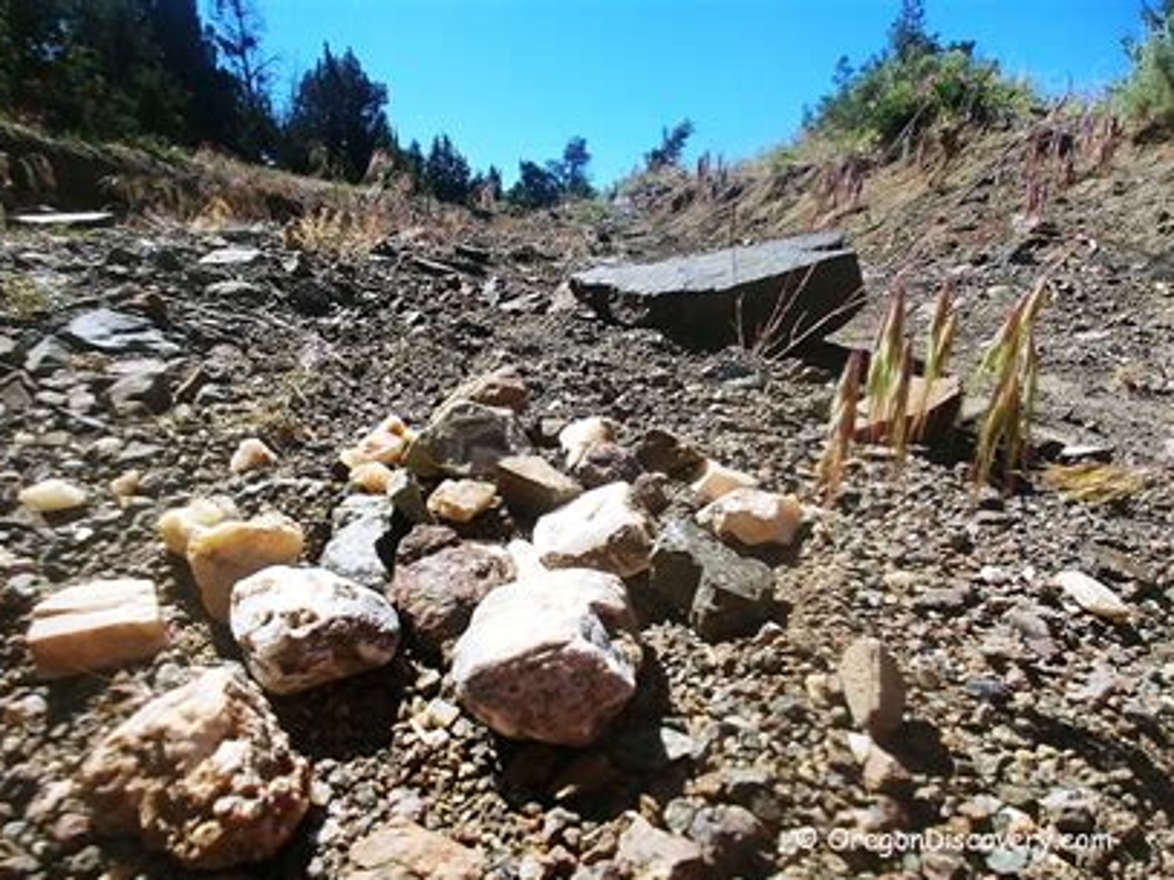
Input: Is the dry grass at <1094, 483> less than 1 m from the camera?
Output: Yes
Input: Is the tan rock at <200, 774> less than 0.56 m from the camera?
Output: Yes
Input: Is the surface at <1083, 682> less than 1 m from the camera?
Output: Yes
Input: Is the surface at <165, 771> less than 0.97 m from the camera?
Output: Yes
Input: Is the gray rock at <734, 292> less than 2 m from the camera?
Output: Yes
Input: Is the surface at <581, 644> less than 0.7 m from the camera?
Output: Yes
